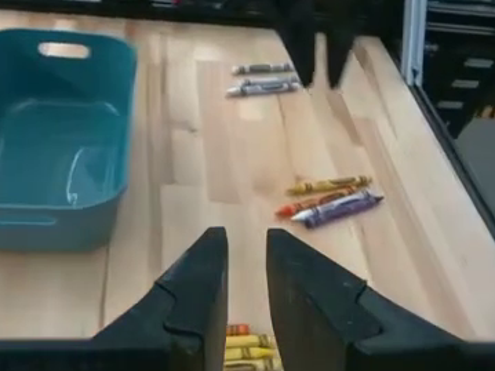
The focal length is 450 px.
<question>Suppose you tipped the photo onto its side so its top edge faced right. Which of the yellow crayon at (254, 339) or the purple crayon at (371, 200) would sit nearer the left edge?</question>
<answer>the yellow crayon</answer>
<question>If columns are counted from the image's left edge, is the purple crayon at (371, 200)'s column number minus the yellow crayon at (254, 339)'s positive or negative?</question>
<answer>positive</answer>
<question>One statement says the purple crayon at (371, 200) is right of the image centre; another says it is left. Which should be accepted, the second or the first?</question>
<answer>the first</answer>
